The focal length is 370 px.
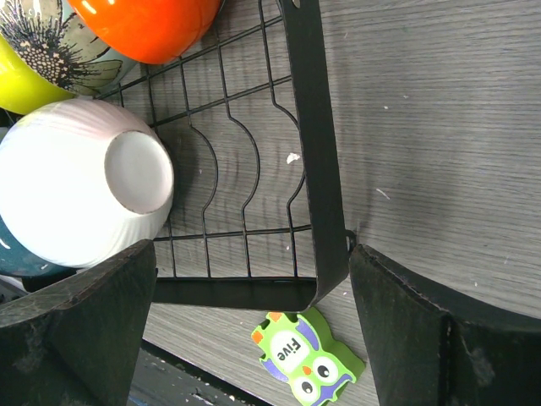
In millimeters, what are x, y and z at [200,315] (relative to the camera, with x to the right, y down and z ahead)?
(-60, 96, 310)

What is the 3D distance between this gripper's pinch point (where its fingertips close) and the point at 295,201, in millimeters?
106

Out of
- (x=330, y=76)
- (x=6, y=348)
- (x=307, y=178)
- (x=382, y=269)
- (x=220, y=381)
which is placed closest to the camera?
(x=6, y=348)

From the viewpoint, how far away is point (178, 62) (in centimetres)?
27.0

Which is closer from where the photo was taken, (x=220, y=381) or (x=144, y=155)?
(x=144, y=155)

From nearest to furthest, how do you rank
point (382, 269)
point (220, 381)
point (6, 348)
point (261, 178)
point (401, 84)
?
point (6, 348) < point (382, 269) < point (401, 84) < point (261, 178) < point (220, 381)

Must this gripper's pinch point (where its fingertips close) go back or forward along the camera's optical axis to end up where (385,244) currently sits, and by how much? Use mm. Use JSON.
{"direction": "forward", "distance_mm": 76}

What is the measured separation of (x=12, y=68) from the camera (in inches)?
9.98

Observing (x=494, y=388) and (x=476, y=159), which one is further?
(x=476, y=159)

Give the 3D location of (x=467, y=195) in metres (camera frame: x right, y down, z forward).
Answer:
(0.106, -0.004, 0.200)

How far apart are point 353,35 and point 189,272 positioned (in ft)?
0.699

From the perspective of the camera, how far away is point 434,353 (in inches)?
3.14

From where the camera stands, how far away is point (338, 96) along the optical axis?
230 mm

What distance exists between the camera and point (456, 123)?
0.652 feet

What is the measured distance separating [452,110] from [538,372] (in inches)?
6.83

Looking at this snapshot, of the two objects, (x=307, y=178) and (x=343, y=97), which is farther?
(x=343, y=97)

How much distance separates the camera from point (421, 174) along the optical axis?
0.210 metres

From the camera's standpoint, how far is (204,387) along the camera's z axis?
1.037ft

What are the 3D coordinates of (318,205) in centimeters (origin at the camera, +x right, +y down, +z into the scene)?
(2.4, 0.2, 18.8)

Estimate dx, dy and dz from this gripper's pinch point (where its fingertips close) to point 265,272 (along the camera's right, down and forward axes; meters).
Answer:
(0.004, 0.030, 0.115)

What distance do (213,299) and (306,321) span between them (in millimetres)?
65

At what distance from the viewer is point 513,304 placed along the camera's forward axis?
19.4cm

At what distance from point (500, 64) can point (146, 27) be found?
18.6cm

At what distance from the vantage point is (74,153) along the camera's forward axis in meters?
0.206

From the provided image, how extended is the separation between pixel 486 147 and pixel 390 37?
0.265 ft

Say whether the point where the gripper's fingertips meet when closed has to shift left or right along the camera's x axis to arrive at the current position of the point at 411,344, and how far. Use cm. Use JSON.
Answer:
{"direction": "right", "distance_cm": 4.3}

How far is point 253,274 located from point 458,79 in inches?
7.04
